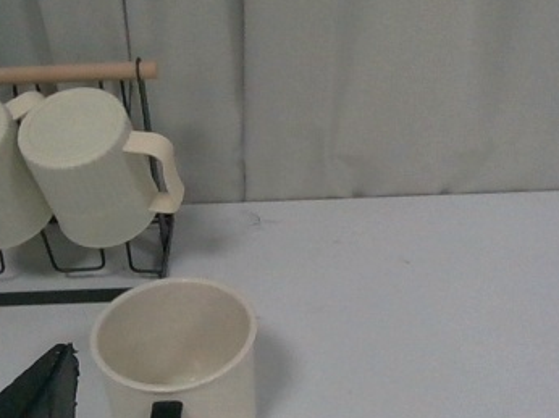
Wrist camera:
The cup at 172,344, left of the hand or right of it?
Left
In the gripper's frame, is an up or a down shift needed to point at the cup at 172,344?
Down
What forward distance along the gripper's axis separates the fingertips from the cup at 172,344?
250 mm
